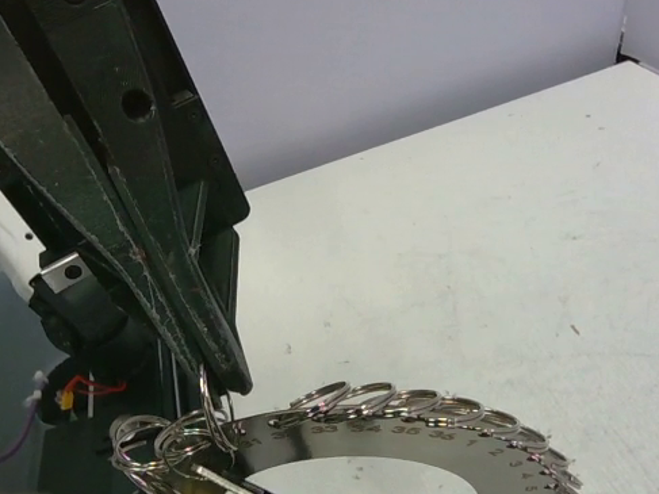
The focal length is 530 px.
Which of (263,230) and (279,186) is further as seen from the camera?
(279,186)

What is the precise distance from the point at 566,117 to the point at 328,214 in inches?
13.06

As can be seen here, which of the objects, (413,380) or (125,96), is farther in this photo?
(413,380)

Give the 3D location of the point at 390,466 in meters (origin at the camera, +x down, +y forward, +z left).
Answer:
(0.171, 0.411, -0.047)

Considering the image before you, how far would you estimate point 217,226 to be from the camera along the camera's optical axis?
17.6cm

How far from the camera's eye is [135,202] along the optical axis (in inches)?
4.99

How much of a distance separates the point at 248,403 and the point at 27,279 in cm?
21.8

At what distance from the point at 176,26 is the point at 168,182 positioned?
0.58 metres

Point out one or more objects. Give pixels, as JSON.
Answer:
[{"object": "keyring", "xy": [412, 439]}]

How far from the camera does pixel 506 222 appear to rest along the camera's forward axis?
0.58 metres

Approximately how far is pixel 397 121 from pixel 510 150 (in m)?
0.18

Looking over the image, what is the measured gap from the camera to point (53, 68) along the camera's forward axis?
130 millimetres

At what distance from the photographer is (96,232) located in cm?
12.5

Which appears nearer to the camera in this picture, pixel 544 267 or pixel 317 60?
pixel 544 267

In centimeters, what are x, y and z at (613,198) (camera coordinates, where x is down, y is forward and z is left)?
(-5.1, 57.4, -29.8)

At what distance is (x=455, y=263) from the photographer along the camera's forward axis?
0.56m

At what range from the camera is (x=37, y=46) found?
129mm

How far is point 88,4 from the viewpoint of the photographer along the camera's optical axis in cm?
12.8
